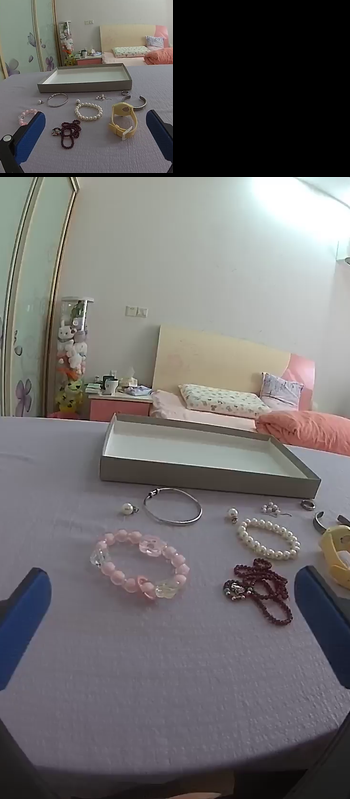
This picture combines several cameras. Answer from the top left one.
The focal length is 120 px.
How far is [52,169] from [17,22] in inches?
57.17

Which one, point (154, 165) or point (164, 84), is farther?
point (164, 84)

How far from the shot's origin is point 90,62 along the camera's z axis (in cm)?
216.8

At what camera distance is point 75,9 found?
6.814 ft

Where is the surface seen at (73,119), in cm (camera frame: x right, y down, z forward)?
(-3.2, 7.9, 28.0)

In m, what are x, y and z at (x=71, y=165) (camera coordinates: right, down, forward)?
(-0.028, 0.132, 0.169)

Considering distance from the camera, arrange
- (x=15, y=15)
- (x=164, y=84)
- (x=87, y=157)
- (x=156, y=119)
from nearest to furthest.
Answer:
(x=156, y=119), (x=87, y=157), (x=164, y=84), (x=15, y=15)

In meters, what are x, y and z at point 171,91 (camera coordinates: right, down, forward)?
(0.272, 0.022, 0.322)

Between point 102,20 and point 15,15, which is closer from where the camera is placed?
point 15,15

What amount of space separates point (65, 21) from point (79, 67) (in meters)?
1.867

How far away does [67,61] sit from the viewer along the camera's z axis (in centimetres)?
232.9

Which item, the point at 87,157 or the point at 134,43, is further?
the point at 134,43

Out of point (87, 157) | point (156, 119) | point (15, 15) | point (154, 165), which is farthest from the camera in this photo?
point (15, 15)

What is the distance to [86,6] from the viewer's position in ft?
6.674

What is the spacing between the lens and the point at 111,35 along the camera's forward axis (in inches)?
85.54

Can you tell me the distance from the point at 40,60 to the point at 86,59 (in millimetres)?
836

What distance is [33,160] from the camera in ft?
0.583

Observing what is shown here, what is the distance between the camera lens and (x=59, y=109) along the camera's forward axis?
326 millimetres

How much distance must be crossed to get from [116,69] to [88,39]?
6.464 ft

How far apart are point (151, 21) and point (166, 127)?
2705 millimetres

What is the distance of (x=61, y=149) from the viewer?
0.203m

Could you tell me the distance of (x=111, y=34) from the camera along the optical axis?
2.171m

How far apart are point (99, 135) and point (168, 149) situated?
0.179m
